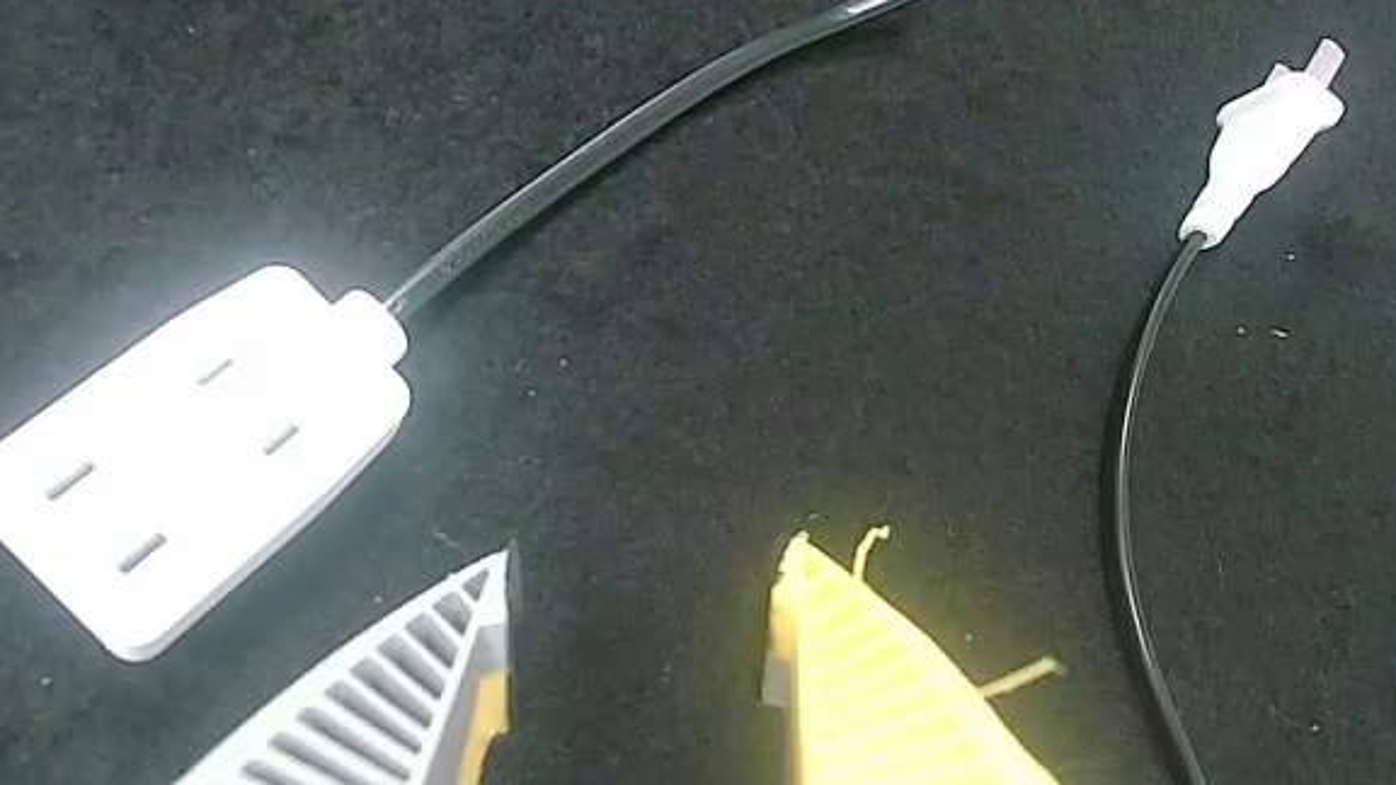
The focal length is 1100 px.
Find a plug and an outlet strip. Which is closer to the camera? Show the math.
Plug: pixel (1266, 136), depth ≈ 23.8 cm
Outlet strip: pixel (190, 451), depth ≈ 13.0 cm
Comparison: 13.0 < 23.8
Closer to the camera: outlet strip
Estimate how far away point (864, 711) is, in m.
0.105
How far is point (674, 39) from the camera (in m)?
0.189
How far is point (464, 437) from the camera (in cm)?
16.3
